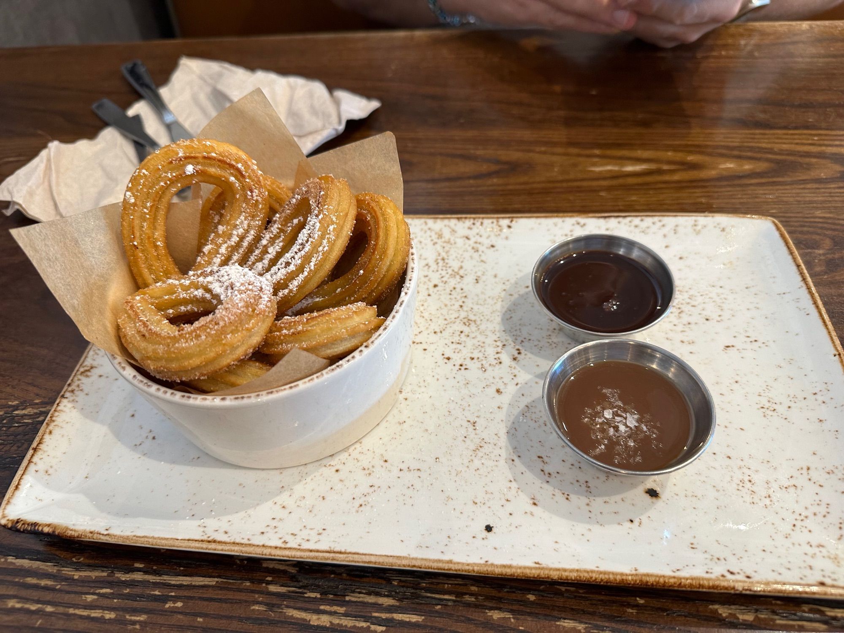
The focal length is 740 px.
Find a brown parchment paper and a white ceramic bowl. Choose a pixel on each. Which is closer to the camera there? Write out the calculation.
Brown parchment paper: pixel (98, 237), depth: about 29.9 cm
White ceramic bowl: pixel (297, 402), depth: about 27.1 cm
Comparison: 27.1 < 29.9
Closer to the camera: white ceramic bowl
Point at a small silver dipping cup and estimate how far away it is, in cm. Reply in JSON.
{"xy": [646, 360], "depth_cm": 32.6}
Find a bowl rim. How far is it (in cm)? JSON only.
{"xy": [278, 390], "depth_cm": 26.5}
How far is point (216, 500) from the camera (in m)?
0.298
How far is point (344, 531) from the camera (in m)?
0.282
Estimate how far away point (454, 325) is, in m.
0.366
